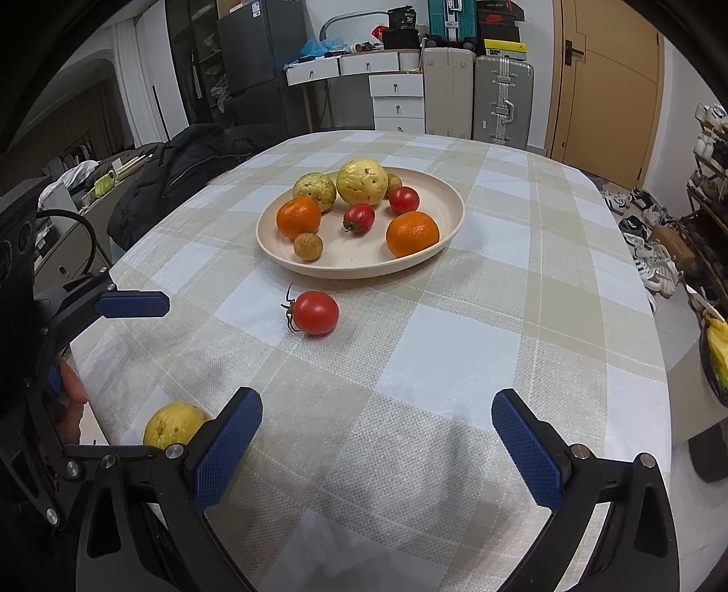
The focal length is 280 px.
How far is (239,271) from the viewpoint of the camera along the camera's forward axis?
239 millimetres

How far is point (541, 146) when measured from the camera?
75.29 inches

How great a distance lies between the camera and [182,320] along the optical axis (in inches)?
8.03

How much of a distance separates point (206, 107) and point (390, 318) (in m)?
3.695

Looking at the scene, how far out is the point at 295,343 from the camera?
0.598 feet

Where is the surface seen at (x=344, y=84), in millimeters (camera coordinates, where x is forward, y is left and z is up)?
(2016, 323, 2255)

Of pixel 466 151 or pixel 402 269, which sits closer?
pixel 402 269

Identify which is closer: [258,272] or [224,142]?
[258,272]

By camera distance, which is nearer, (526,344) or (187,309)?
(526,344)

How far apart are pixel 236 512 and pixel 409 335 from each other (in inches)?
6.04

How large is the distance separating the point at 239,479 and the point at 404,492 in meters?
0.092

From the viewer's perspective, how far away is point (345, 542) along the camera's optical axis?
0.103m

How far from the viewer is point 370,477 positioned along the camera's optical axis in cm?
12.5

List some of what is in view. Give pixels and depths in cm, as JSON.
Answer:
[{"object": "checked tablecloth", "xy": [455, 318], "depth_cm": 18.7}]

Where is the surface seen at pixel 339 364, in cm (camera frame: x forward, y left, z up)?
(17.0, 2.3, -3.0)

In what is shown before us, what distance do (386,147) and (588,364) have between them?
0.468 m

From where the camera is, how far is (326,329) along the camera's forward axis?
0.572 feet

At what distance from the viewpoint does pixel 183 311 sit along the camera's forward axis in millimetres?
212
